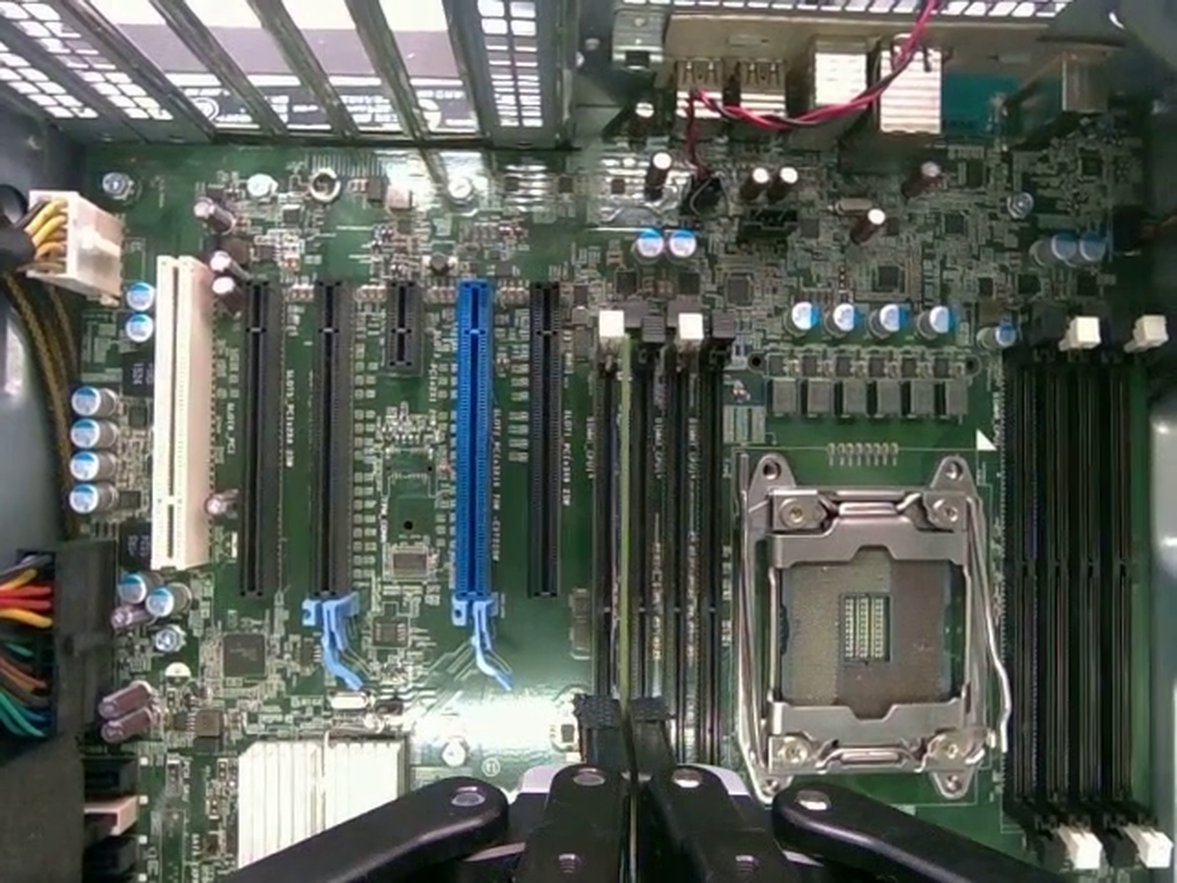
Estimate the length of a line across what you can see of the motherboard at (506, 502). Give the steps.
True size ≈ 31.8 cm
Edge pixels: (80, 514), (1139, 486)
Size in pixels = √((1139 − 80)² + (514 − 486)²) = 1059 px
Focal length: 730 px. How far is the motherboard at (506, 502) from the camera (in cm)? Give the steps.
Depth = focal length × true size / size in pixels = 730 × 31.8 / 1059 = 21.9 cm
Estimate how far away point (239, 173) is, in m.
0.214
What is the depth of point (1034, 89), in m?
0.211
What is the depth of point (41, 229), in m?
0.183
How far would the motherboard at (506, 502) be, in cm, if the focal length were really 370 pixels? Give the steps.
Depth = focal length × true size / size in pixels = 370 × 31.8 / 1059 = 11.1 cm
